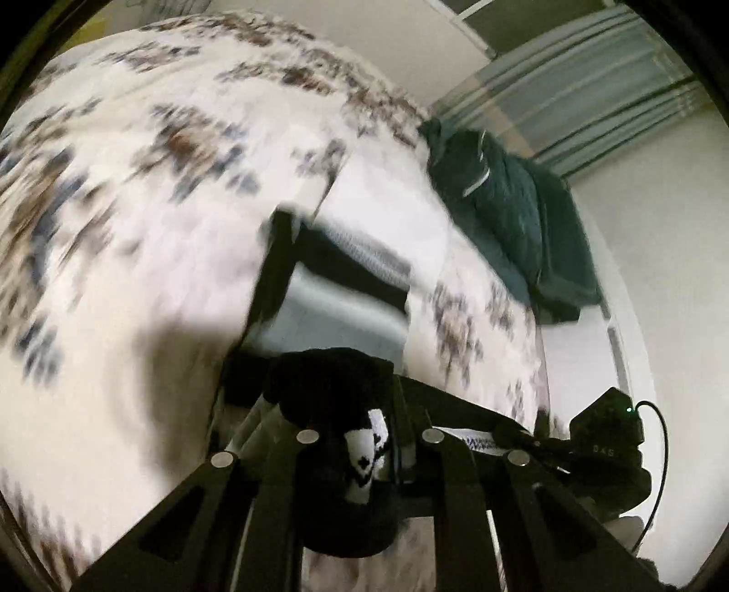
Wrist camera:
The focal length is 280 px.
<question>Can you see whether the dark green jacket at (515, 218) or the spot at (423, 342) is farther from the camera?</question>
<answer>the dark green jacket at (515, 218)</answer>
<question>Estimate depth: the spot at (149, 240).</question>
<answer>0.201 m</answer>
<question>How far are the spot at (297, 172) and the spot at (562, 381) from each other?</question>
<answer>1.131 m</answer>
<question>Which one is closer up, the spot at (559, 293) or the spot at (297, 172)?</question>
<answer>the spot at (297, 172)</answer>
